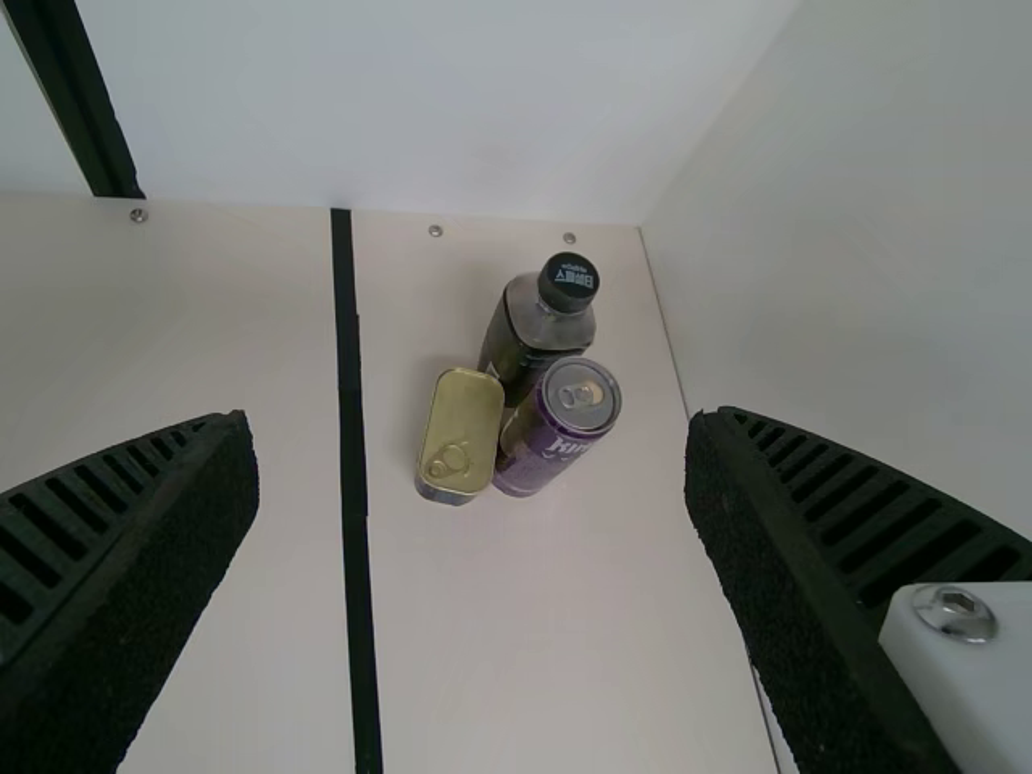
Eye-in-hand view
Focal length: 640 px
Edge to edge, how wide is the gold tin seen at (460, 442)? approx. 5.4cm
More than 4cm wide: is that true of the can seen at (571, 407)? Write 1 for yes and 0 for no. 1
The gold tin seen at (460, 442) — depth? approx. 48.3cm
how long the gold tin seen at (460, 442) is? approx. 10.6cm
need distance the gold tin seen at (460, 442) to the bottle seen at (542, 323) approx. 11.2cm
